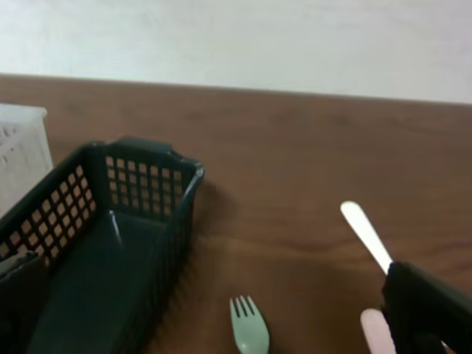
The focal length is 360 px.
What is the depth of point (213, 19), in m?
0.54
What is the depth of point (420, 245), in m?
0.34
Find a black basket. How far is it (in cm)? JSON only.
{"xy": [101, 217], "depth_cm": 37.2}
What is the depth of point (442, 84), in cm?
54.3
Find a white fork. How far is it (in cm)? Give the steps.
Pixel: (252, 335)
Edges: (233, 328), (264, 322)
Apparent size = sqrt((264 - 233)**2 + (328 - 322)**2) = 32 px
Actual size ~ 2.5 cm
Distance = focal length * actual size / apparent size = 360 * 2.5 / 32 = 28.1 cm
